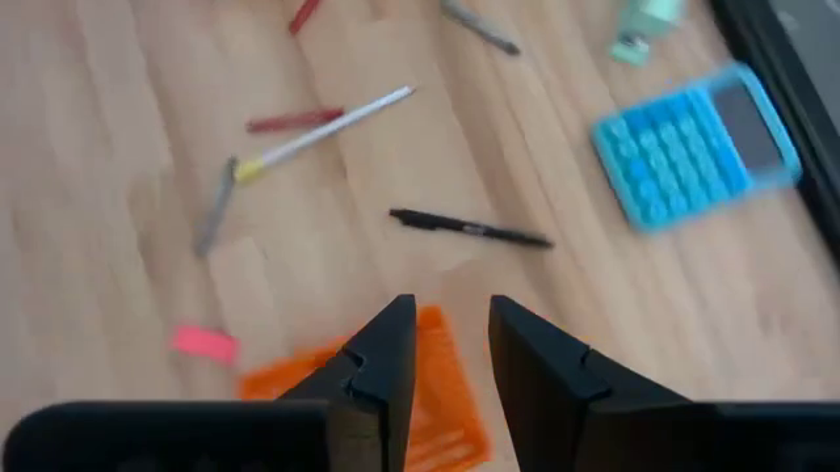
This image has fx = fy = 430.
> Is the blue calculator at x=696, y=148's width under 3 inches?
no
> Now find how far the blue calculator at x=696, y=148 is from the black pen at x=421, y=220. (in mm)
Going straight from the black pen at x=421, y=220 to the blue calculator at x=696, y=148 covers 247 millimeters.
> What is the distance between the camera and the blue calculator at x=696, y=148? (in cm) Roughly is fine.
The distance between the lens and the blue calculator at x=696, y=148 is 37 centimeters.
